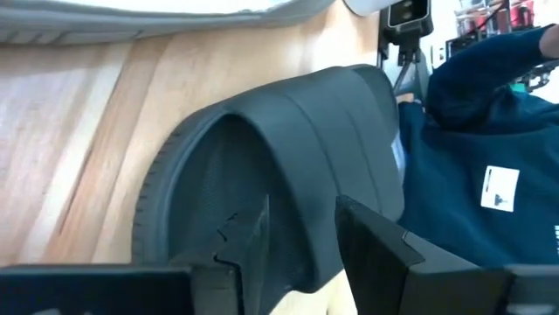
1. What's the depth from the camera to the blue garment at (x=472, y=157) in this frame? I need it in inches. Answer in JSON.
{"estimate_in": 26.0}
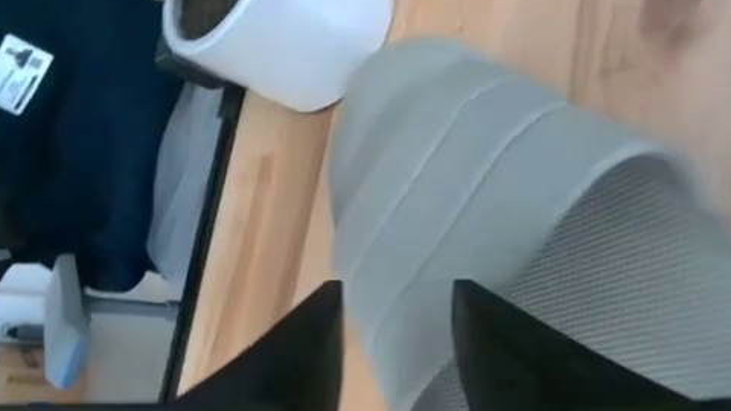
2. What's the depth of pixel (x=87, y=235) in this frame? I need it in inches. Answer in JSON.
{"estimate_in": 29.9}
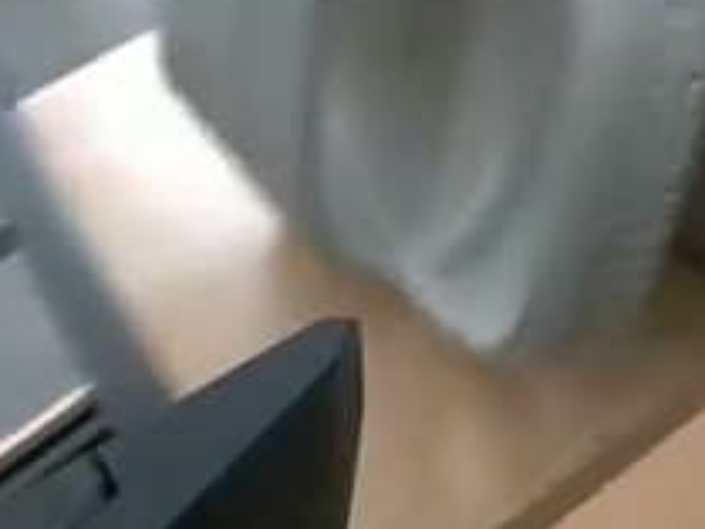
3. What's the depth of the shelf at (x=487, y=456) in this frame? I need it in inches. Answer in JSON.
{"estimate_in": 8.0}
